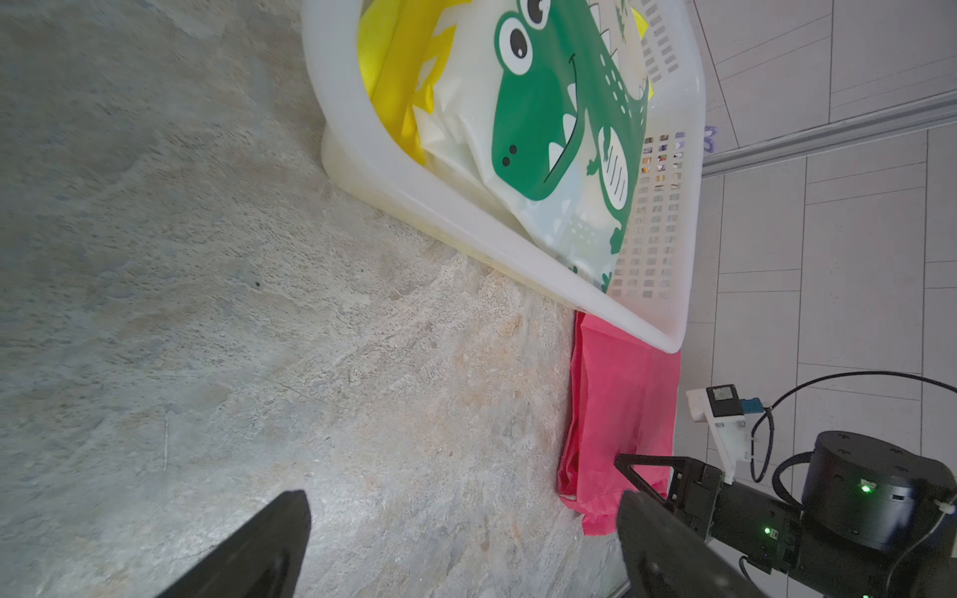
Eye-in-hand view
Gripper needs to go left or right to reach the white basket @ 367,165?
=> left
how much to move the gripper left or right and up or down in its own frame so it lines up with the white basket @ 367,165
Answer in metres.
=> Move the gripper 0.028 m to the left and 0.079 m up.
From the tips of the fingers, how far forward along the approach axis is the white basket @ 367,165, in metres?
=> 0.036 m more.
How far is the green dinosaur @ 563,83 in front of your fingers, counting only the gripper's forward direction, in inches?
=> Something like 6.3 in.
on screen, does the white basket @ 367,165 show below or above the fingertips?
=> The white basket @ 367,165 appears above the fingertips in the image.
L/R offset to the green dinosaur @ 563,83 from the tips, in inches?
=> 2.1 in to the right.
